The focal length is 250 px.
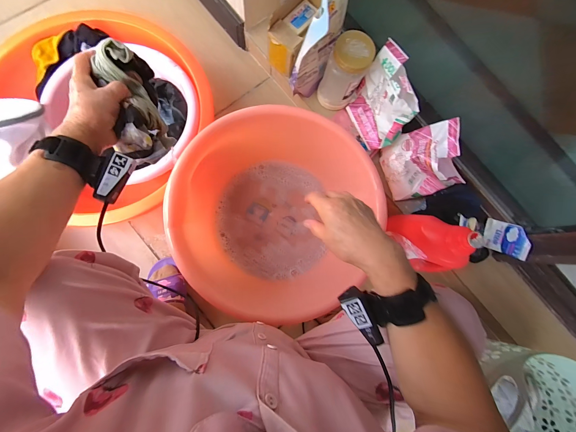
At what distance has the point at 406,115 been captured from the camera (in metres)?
0.55

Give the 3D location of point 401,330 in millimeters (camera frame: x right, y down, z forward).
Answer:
(129, 130, 282)

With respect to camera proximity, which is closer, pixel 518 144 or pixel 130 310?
pixel 130 310

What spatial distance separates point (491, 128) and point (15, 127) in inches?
46.11

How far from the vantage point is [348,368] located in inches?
14.67

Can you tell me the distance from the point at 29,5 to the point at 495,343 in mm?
1566

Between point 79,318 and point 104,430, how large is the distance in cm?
18.8

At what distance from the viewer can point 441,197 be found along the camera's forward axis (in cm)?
64.4

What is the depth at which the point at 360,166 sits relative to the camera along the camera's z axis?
61.2cm

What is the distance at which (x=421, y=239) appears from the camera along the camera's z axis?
55.1cm

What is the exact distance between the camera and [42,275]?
0.929 ft

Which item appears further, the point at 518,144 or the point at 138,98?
the point at 518,144

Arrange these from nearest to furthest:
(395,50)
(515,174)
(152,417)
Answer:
(152,417), (395,50), (515,174)

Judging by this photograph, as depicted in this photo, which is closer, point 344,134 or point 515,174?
point 344,134

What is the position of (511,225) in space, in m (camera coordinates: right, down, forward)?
(0.561, 0.023, 0.623)

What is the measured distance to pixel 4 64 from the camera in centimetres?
58.6

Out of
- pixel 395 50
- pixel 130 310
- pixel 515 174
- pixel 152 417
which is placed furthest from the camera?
pixel 515 174

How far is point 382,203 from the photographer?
570 millimetres

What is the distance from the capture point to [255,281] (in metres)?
0.69

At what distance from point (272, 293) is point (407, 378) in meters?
0.45

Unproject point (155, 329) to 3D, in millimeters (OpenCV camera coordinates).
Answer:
(-197, 169, 370)

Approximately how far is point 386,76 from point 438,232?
366mm

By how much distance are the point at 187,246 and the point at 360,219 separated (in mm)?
400
